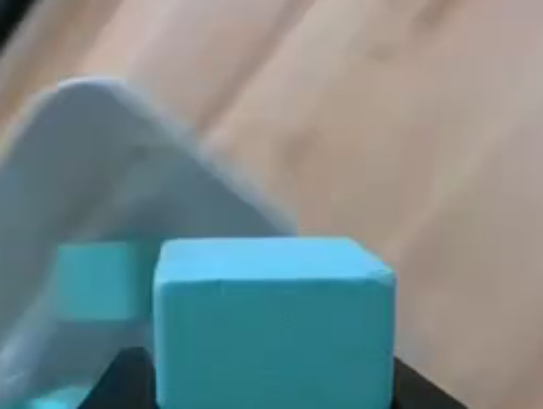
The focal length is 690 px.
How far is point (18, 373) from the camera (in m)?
0.30
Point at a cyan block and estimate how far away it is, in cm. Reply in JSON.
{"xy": [103, 270], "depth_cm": 25.9}
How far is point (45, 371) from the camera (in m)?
0.30
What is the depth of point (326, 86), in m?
0.27
